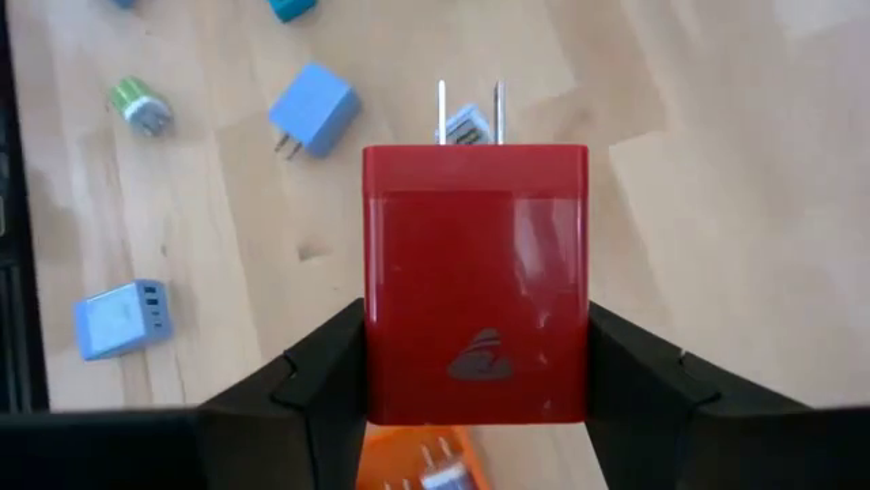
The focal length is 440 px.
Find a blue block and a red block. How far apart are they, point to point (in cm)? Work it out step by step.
Blue block: at (316, 109), depth ≈ 31.7 cm
Red block: at (476, 208), depth ≈ 8.4 cm
Gap across the image ≈ 12.9 cm
Depth gap = 31.7 − 8.4 = 23.3 cm
Straight-line distance = √(gap across the image² + depth gap²) = √(12.9² + 23.3²) = 26.6 cm
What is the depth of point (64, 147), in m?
0.386
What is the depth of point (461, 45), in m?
0.336
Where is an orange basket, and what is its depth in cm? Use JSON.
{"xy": [390, 462], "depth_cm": 28.9}
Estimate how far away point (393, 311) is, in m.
0.085
